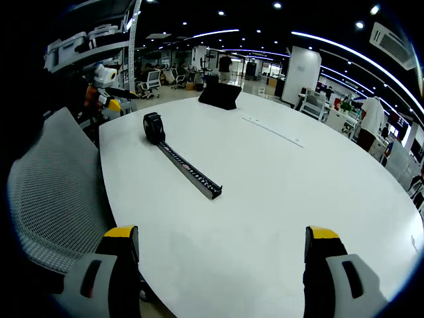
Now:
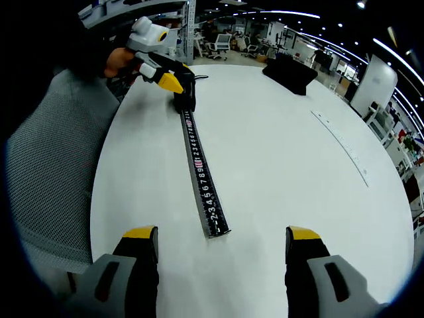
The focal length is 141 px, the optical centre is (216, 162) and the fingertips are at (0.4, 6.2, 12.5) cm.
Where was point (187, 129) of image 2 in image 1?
[168, 153]
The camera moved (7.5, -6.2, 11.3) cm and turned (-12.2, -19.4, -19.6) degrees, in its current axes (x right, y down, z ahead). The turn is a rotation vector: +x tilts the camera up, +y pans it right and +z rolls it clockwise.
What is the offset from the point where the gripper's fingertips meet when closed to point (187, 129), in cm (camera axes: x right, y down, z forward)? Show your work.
Same point in image 1: (168, 153)
Lens distortion: small
Without the rotation = (168, 153) rotated by (12.2, 19.4, 19.6) degrees = (227, 116)
Parallax in x = 227 − 187 = 40 px
Pixels from centre = 227 − 216 = 11 px
Depth = (focal length × move right − pixels from centre × move ahead) ÷ parallax = (141 × 7.5 − 11 × 11.3) ÷ 40 = (1057.5 − 124.3) ÷ 40 = 933.2 ÷ 40 = 23.3 cm
Right of the camera ≈ -5.1 cm
Down from the camera ≈ -5.7 cm
Offset = (right, down, depth) − fingertips = (-5.1, -5.7, 23.3) − (0.4, 6.2, 12.5) = (-5.5, -11.9, 10.8) cm
Between the fingers? no
